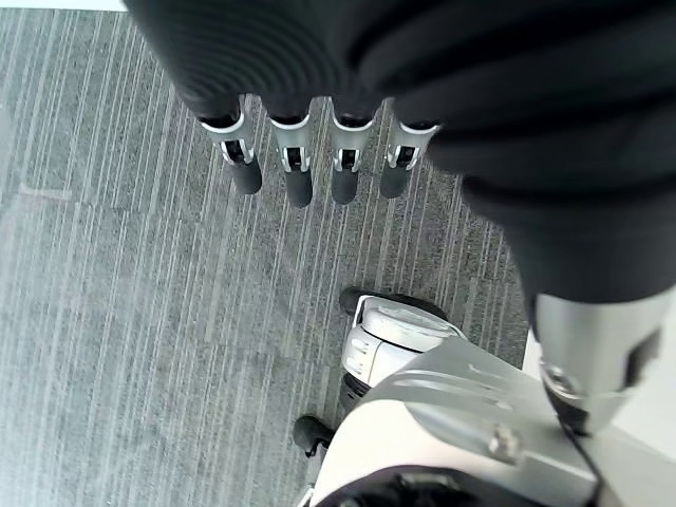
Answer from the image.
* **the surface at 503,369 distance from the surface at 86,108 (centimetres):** 84.6
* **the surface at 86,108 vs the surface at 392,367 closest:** surface at 392,367
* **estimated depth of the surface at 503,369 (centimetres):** 14.1
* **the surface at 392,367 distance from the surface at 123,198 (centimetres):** 64.1
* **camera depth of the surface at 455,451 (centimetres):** 9.3
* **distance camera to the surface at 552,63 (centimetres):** 4.6
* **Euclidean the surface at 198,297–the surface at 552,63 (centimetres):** 66.5
